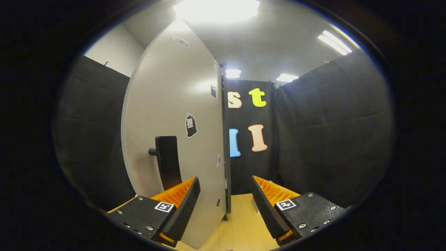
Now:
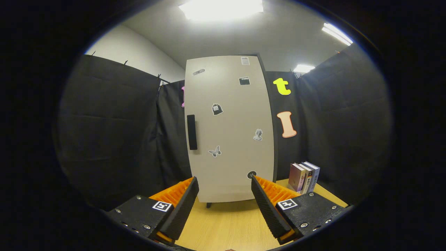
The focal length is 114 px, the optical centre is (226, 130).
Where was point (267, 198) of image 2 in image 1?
on the gripper
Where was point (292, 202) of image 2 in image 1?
on the gripper
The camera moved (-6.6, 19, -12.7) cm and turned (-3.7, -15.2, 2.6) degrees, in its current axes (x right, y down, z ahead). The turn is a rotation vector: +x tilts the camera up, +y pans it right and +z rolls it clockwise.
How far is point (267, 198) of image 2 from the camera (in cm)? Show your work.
Same point in image 1: it moves with the camera, so can't triangulate
Depth ≈ 8.7 cm
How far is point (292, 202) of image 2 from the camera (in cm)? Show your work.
Same point in image 1: it moves with the camera, so can't triangulate
Depth ≈ 6.1 cm
